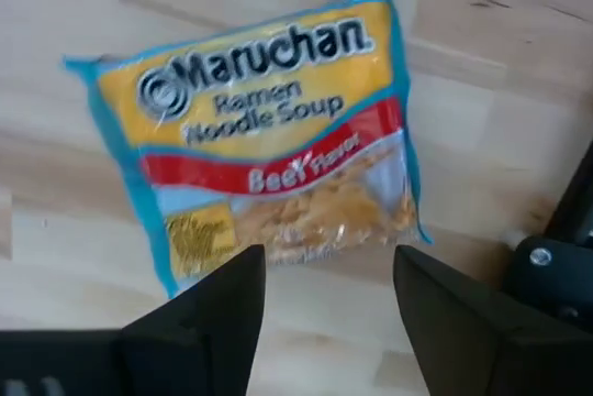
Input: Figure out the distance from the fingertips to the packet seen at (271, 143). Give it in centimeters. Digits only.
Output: 6.7
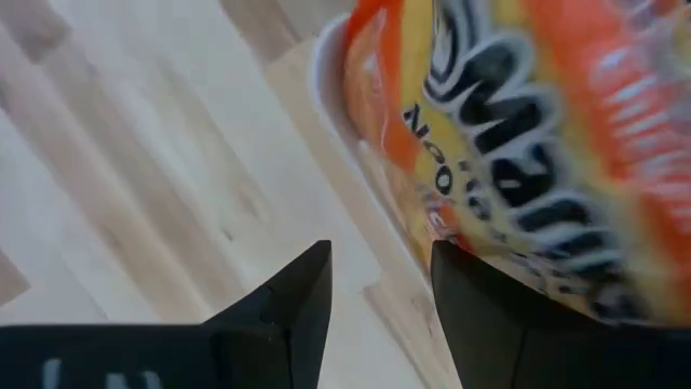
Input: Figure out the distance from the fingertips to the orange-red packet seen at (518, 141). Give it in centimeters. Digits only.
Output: 5.8
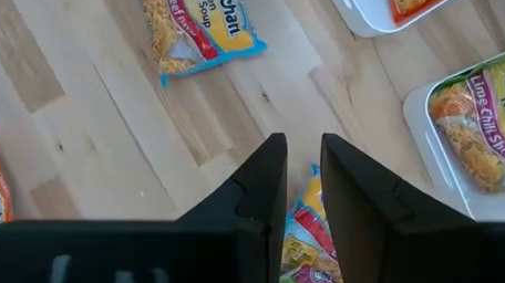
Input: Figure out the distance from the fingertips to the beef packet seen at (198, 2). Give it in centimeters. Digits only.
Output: 28.4
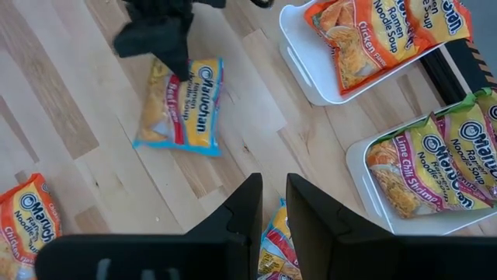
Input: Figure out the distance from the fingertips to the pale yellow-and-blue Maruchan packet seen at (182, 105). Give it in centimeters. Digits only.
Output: 27.6
